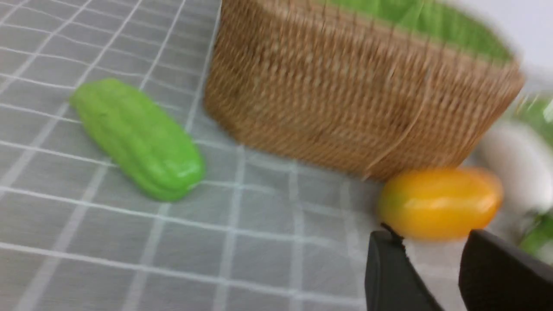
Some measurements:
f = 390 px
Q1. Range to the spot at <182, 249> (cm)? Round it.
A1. 26 centimetres

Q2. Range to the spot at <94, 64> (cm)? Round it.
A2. 38 centimetres

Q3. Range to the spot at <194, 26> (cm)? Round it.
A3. 54 centimetres

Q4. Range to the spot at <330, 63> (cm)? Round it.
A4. 28 centimetres

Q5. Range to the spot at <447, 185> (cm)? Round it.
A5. 31 centimetres

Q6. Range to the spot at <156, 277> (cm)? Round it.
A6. 23 centimetres

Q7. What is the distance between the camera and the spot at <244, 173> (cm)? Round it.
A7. 34 centimetres

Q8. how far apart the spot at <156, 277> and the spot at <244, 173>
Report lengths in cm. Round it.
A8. 13 centimetres

